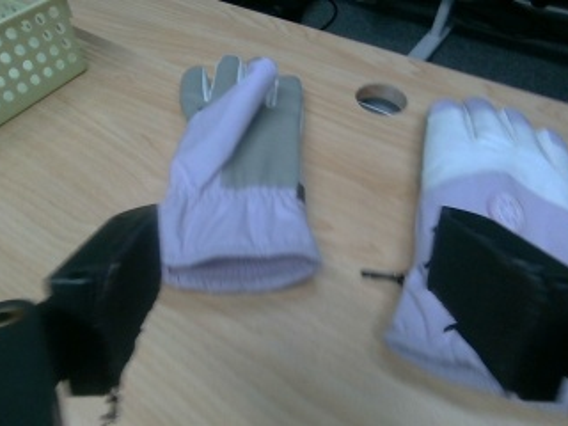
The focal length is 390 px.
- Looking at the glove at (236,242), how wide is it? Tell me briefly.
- I'd estimate 9 centimeters.
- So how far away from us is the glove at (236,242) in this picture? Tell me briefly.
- Close to 24 centimeters.
